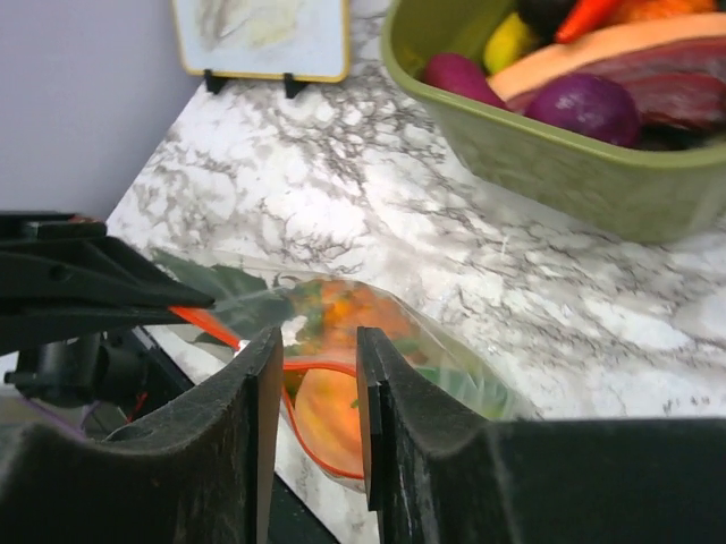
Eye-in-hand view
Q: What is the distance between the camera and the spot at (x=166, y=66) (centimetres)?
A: Around 71.6 centimetres.
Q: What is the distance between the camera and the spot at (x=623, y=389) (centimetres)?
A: Around 37.8 centimetres.
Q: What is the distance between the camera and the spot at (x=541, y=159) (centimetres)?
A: Around 33.7 centimetres.
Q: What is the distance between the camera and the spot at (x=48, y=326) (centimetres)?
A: Around 22.8 centimetres.
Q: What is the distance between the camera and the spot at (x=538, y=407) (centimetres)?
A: Around 39.8 centimetres.
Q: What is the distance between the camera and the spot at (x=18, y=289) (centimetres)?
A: Around 21.6 centimetres.
